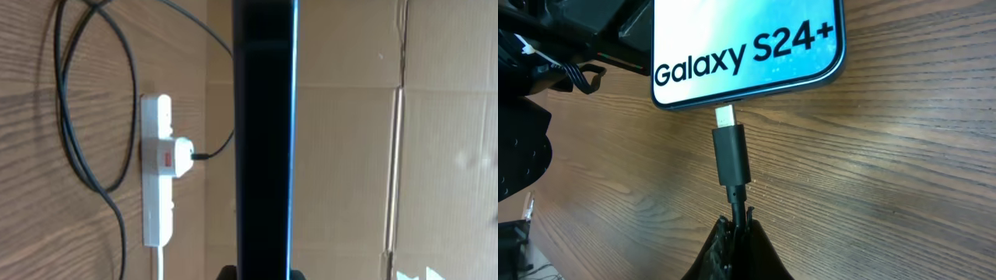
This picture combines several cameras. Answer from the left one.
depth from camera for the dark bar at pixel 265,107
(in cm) Looks like 6.1 cm.
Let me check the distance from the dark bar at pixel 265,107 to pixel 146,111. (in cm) I get 48.5 cm.
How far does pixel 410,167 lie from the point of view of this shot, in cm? It's 90.3 cm away.
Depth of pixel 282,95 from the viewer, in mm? Depth: 60 mm.
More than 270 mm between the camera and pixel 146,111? yes
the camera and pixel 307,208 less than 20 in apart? no
